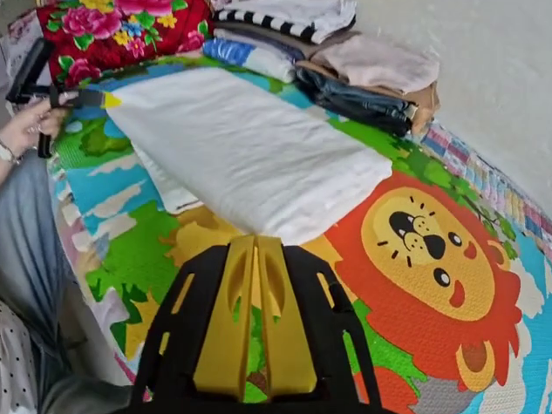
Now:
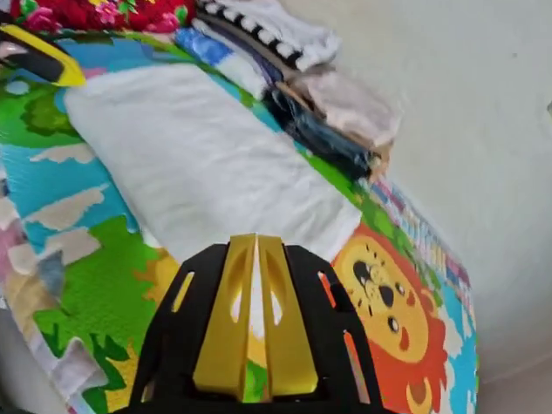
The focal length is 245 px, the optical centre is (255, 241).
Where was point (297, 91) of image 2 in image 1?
[317, 63]
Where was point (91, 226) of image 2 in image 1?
[130, 211]
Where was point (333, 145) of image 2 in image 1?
[366, 105]
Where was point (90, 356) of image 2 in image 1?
[119, 300]
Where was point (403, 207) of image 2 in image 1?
[466, 156]
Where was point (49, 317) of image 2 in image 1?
[95, 275]
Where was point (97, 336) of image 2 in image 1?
[126, 285]
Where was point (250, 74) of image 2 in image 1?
[274, 62]
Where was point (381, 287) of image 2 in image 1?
[427, 237]
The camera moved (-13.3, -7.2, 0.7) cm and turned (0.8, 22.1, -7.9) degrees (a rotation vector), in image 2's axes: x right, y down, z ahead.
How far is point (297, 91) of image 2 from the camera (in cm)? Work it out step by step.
Match in image 1: (317, 63)
Lens distortion: too large to triangulate
Depth ≈ 73.9 cm
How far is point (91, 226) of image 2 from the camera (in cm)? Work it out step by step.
Match in image 1: (130, 211)
Lens distortion: too large to triangulate
Depth ≈ 29.5 cm
